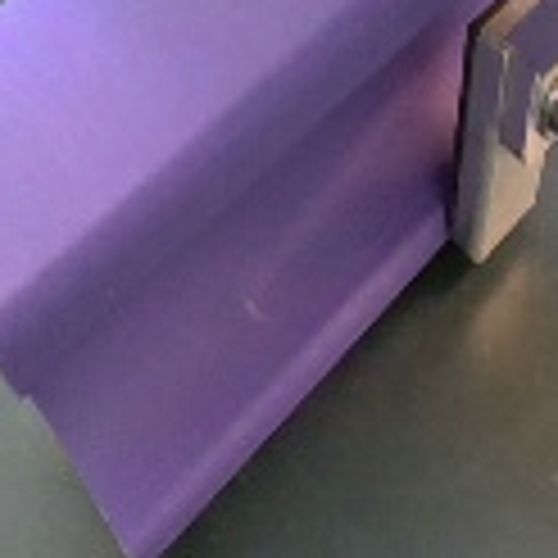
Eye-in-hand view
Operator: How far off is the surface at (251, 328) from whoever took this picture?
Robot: 121 mm.
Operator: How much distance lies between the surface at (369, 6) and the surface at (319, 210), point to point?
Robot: 31 mm.
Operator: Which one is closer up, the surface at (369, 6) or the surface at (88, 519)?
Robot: The surface at (369, 6).
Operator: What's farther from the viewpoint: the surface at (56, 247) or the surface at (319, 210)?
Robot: The surface at (319, 210).
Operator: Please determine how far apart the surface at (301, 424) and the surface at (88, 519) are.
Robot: 40 mm.
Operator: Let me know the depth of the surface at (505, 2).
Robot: 115 mm.
